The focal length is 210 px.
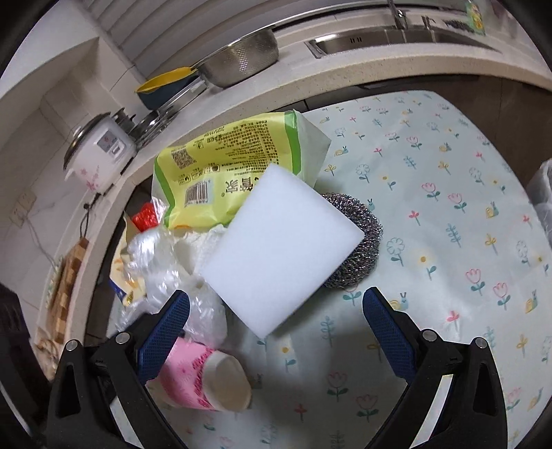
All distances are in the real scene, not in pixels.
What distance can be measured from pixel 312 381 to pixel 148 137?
81.8 centimetres

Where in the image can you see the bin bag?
(545, 200)

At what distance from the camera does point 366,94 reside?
0.995 feet

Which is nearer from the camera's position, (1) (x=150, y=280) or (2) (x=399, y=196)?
(1) (x=150, y=280)

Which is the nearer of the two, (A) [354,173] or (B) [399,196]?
(B) [399,196]

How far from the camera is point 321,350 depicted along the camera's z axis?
14.7 centimetres

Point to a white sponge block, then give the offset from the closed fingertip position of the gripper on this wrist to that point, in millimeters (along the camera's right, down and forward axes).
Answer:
(283,249), offset (2, -27, -8)

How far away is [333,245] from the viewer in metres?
0.112

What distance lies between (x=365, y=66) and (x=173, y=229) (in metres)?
0.379

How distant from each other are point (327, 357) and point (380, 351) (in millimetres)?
41

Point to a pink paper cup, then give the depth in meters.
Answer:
(197, 376), 0.125 meters

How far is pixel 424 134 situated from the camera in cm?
20.6

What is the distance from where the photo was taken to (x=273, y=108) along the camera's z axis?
0.347 m

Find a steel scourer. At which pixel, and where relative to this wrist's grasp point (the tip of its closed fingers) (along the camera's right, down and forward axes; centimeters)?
(368,247), offset (6.6, -2.5, 1.9)

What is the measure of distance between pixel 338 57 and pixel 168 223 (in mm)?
416

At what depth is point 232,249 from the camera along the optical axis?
13.4 cm

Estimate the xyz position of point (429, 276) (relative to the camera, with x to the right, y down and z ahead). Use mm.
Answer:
(120, 35, 137)

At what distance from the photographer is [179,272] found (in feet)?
0.508

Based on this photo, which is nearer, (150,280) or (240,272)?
(240,272)

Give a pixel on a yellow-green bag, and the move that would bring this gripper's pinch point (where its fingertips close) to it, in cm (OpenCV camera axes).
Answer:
[221, 166], offset (-5.1, -9.5, 4.9)

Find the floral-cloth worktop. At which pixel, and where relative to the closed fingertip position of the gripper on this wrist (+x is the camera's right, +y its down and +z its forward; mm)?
(449, 214), offset (156, -53, 20)

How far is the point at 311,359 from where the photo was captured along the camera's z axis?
147 mm

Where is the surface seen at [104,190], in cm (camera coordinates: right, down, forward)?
(-59.0, -14.3, 54.5)
